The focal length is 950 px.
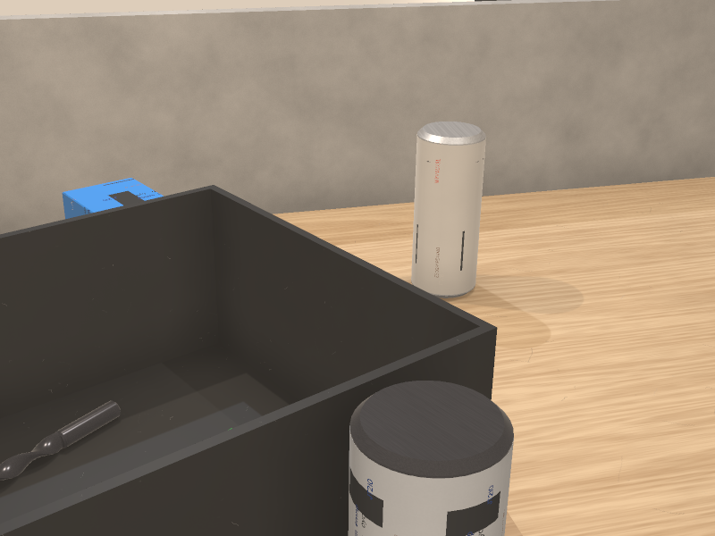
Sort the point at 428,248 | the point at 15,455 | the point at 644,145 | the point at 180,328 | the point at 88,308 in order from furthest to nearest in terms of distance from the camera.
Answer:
1. the point at 644,145
2. the point at 428,248
3. the point at 180,328
4. the point at 88,308
5. the point at 15,455

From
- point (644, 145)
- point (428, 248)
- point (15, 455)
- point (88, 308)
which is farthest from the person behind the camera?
point (644, 145)

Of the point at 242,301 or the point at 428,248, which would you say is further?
the point at 428,248

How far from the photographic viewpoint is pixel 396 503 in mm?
362

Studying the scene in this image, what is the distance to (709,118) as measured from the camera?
1033mm

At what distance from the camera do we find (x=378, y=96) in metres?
0.92

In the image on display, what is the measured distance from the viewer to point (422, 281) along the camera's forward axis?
2.504 feet

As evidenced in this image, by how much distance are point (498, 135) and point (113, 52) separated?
1.276 feet

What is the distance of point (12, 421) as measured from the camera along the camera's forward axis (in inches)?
23.08

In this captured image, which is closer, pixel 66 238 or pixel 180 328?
pixel 66 238

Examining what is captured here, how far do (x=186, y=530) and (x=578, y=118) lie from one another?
73.4cm

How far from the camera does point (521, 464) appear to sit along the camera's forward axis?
22.11 inches

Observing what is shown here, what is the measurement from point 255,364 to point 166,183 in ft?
1.03

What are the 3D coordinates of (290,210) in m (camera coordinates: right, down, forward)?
(-0.067, -0.057, 0.945)

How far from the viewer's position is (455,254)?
0.74 m

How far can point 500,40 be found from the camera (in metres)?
0.93

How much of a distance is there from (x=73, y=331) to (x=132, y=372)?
0.187 ft

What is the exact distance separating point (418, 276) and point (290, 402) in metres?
0.20

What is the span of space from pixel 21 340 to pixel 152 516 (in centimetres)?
26.2

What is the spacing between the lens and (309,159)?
92.9 centimetres

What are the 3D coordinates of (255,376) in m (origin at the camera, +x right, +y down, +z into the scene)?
(-0.069, 0.073, 0.639)

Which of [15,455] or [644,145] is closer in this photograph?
[15,455]

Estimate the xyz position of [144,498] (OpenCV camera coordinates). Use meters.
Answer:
(-0.079, 0.086, 0.352)
